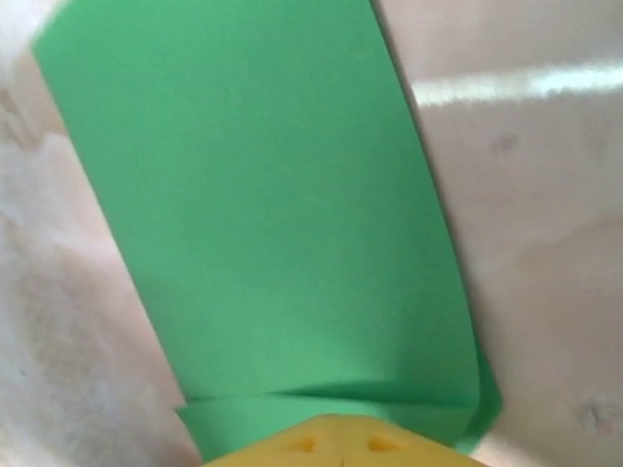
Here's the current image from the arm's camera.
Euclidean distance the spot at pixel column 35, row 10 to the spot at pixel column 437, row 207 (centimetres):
12.1
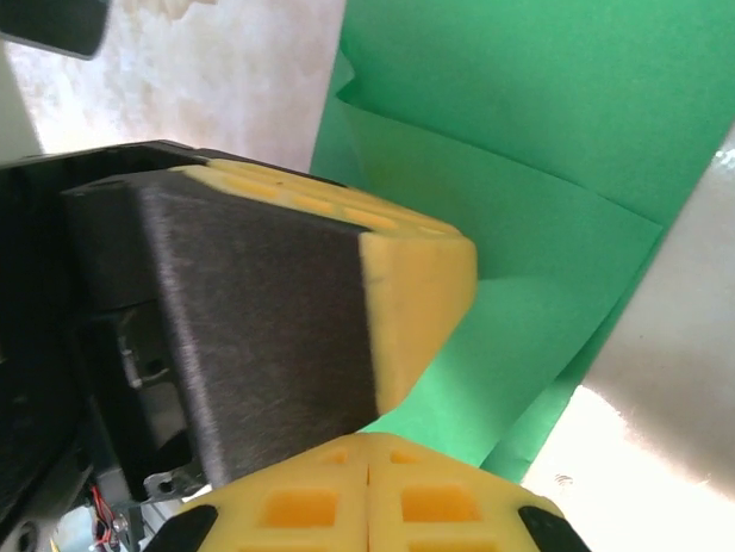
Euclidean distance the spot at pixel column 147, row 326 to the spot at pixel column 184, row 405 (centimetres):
1.5
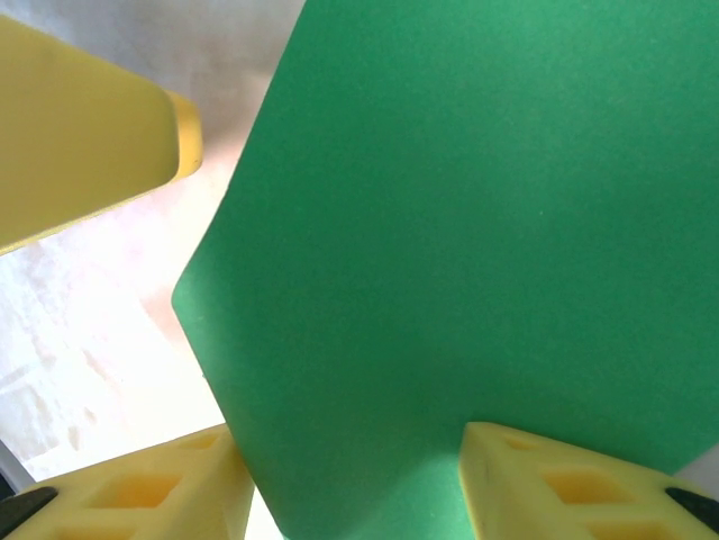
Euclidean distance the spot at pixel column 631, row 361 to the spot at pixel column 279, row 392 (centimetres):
6.5
